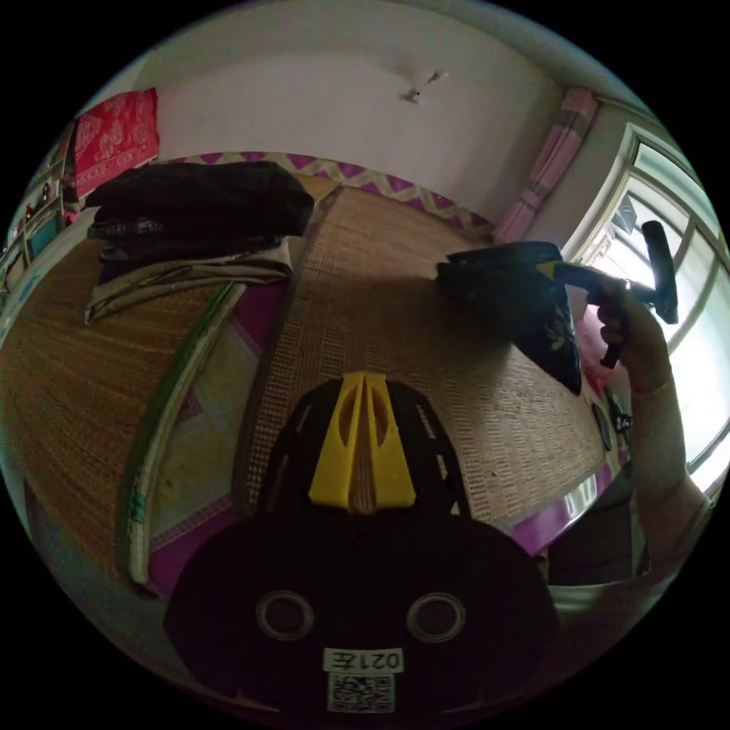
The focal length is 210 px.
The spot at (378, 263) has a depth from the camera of 0.639 m.
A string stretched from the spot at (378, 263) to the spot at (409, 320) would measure 0.272 m.
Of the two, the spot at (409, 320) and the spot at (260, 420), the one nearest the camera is the spot at (260, 420).
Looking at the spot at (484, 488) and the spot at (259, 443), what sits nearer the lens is the spot at (259, 443).
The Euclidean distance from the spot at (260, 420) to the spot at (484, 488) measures 0.378 m.
